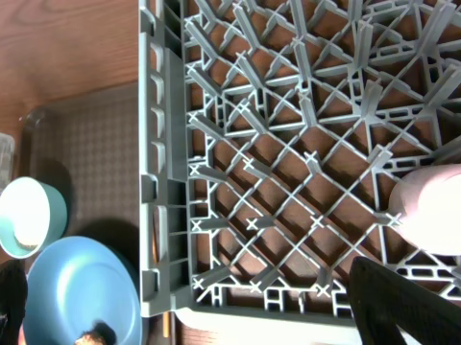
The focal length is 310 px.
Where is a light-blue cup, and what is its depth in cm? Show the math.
Location: (31, 210)
Endpoints: (31, 178), (31, 255)
Size in the image = 255 - 178 = 77 px
Physical size ≈ 11.6 cm
Depth = focal length · physical size / size in the image = 310 · 11.6 / 77 = 46.7 cm
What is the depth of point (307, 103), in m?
0.275
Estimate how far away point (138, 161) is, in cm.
43.9
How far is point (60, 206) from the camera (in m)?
0.468
